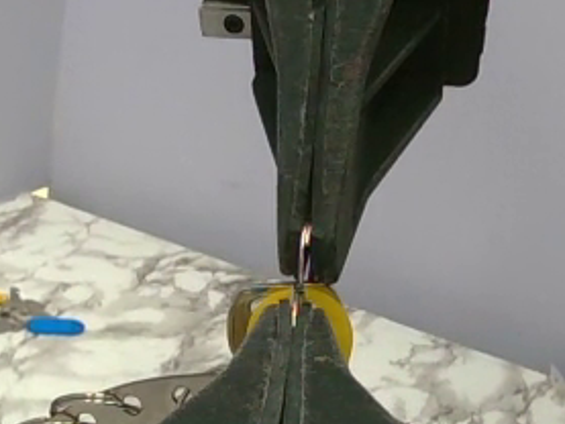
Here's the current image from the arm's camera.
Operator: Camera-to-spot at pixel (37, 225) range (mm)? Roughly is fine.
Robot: Depth: 925 mm.
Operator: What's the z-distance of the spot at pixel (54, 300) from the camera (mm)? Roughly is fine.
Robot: I'd say 761 mm.
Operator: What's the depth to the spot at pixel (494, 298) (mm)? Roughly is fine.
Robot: I'd say 850 mm.
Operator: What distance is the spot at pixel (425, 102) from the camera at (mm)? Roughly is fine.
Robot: Maybe 205 mm.
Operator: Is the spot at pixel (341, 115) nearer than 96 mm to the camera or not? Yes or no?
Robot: no
